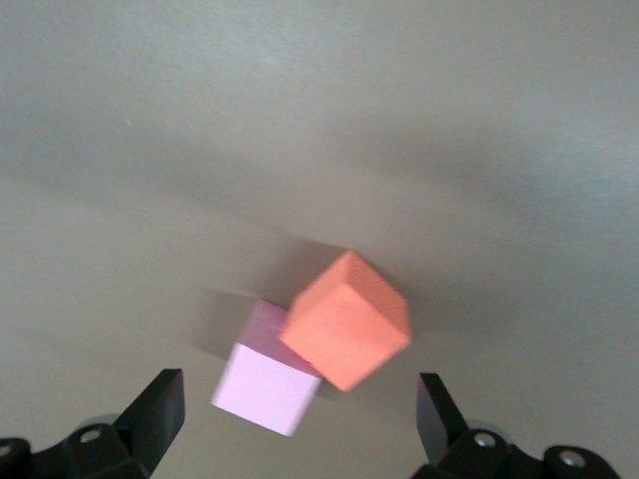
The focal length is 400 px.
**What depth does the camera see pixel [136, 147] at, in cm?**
Roughly 29.8 cm

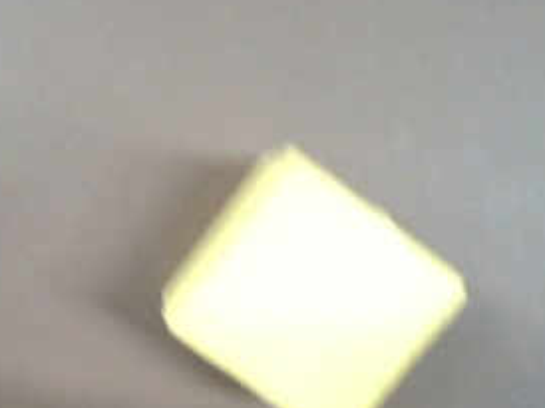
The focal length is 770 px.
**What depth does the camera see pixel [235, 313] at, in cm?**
Roughly 21.5 cm

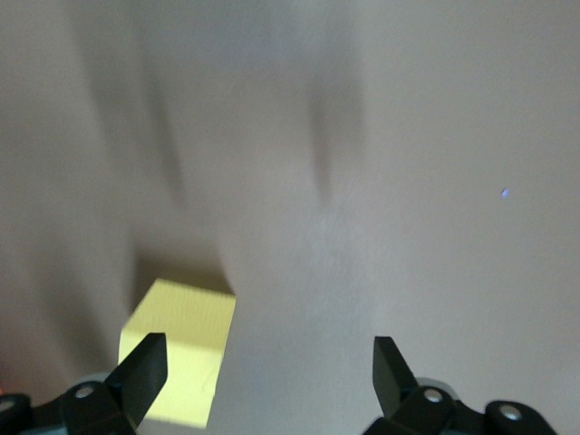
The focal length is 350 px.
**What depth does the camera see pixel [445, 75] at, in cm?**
Roughly 20.9 cm

